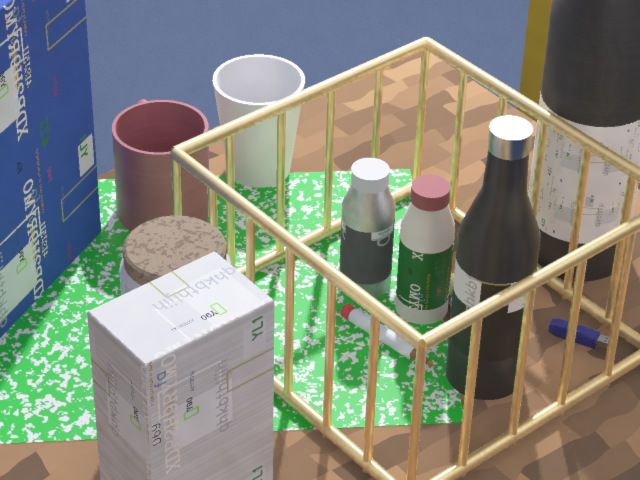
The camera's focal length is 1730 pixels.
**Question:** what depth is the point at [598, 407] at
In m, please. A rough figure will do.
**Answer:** 1.3

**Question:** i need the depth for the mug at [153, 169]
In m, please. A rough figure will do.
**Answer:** 1.4

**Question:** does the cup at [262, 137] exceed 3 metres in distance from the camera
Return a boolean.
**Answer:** False

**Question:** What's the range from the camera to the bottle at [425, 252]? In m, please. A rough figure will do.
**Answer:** 1.3

